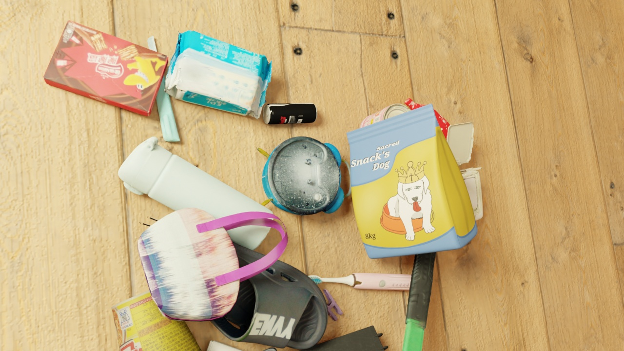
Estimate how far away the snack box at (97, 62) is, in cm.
59.8
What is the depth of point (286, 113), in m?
0.68
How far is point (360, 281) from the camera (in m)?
0.70
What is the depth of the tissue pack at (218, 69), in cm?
64.6
